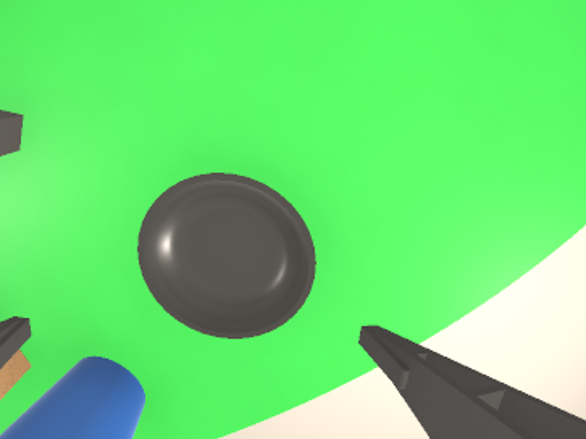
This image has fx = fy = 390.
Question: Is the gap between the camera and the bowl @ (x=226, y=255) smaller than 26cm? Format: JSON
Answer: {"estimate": true}

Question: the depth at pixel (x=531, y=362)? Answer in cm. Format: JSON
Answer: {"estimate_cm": 127.8}

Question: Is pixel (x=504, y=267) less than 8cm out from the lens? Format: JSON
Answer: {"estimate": false}

